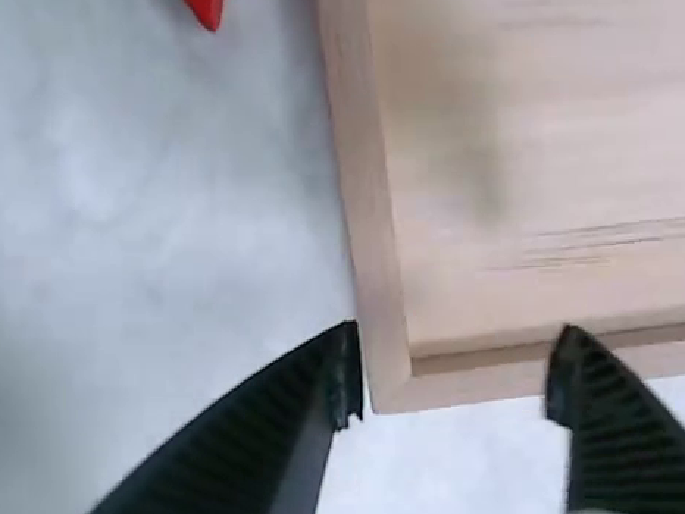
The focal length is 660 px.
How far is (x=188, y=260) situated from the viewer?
149 millimetres

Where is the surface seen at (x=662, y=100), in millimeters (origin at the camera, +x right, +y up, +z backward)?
(69, 34, -137)

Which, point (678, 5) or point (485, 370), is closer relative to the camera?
point (678, 5)

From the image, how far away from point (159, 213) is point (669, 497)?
0.110 meters

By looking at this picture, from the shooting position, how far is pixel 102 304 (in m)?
0.152

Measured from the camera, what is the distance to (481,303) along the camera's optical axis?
15.4cm

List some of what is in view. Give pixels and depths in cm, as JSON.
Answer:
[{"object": "square wooden tray", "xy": [601, 113], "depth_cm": 13.8}]

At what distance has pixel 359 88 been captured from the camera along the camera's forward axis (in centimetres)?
13.4

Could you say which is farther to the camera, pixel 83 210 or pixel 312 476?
pixel 83 210

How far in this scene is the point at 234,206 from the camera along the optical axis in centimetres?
14.5

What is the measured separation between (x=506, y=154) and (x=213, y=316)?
7.5 centimetres

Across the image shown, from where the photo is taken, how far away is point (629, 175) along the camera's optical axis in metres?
0.143

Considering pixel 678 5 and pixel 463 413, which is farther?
pixel 463 413

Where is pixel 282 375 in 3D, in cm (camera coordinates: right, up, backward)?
(-1.0, -2.0, -11.1)

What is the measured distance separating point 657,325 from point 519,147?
0.058 m

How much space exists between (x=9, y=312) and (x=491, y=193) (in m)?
0.109

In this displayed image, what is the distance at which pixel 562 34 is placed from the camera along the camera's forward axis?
0.436 feet

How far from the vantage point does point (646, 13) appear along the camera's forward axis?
0.131 meters
